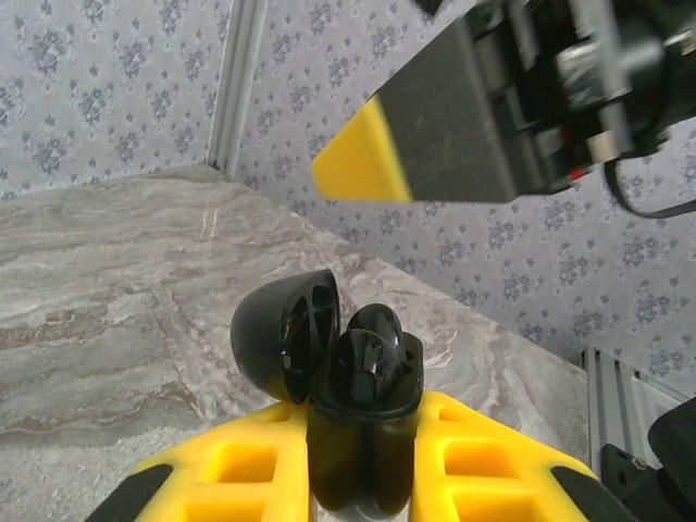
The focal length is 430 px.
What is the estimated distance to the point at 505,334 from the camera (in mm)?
605

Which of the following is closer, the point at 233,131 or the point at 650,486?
the point at 650,486

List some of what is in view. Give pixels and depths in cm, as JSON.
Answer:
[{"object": "lid", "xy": [280, 334], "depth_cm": 6.7}, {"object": "charging case", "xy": [364, 434], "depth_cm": 6.3}]

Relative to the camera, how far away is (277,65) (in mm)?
740

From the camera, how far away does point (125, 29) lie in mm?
570

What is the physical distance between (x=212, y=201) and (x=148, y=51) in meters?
0.232

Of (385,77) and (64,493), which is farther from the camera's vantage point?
(385,77)

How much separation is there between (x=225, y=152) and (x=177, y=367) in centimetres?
55.2

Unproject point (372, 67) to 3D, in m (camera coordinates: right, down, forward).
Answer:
(0.042, -0.303, 0.666)

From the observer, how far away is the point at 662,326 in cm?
58.6

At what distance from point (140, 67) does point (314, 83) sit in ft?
0.878

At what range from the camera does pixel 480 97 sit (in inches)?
4.76

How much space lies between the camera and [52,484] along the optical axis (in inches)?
10.67

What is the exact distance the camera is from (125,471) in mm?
289

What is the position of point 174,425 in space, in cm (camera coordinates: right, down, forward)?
(-13.4, 12.8, 33.1)

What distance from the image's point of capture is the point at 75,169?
597 millimetres

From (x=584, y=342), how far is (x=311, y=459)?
0.689 m

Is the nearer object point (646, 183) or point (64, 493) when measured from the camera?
point (64, 493)
